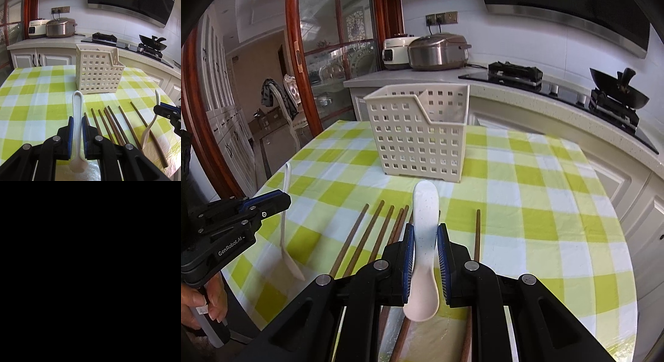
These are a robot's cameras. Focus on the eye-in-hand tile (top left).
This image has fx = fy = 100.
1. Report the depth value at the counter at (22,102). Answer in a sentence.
The image puts the counter at (22,102) at a depth of 25.4 cm.
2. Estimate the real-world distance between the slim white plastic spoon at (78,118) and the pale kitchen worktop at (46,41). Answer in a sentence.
From the slim white plastic spoon at (78,118) to the pale kitchen worktop at (46,41) it is 72.9 cm.
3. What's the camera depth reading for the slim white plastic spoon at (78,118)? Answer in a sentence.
From the look of it, the slim white plastic spoon at (78,118) is 11.7 cm from the camera.
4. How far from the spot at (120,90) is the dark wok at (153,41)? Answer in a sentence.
The dark wok at (153,41) and the spot at (120,90) are 64.5 cm apart.
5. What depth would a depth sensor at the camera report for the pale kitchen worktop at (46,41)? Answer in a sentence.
The depth at the pale kitchen worktop at (46,41) is 63.3 cm.
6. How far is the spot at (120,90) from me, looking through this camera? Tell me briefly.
The depth of the spot at (120,90) is 37.2 cm.
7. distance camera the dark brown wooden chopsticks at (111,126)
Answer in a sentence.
The camera is separated from the dark brown wooden chopsticks at (111,126) by 23.5 cm.
